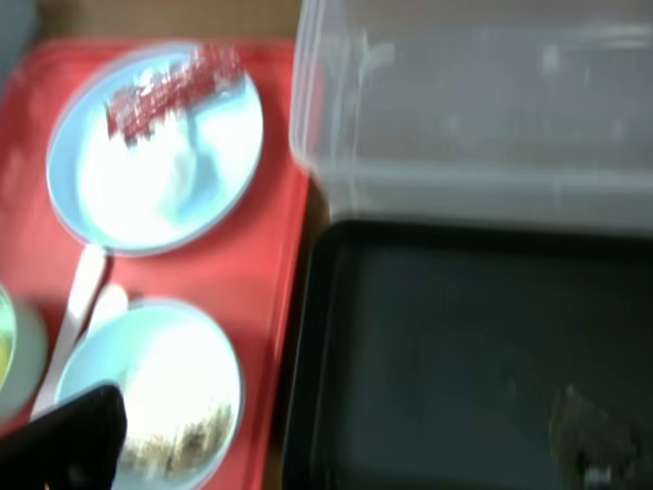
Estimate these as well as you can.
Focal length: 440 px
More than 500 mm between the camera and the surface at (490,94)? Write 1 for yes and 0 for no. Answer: 0
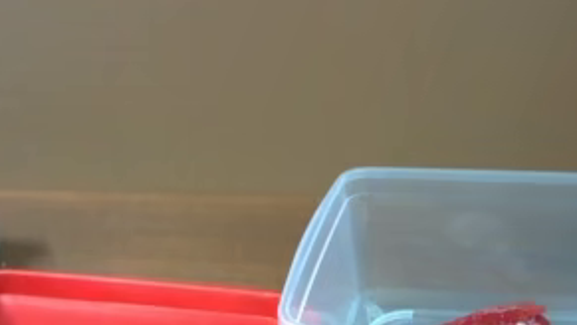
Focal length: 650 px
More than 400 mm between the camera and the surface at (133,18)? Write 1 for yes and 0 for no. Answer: 1
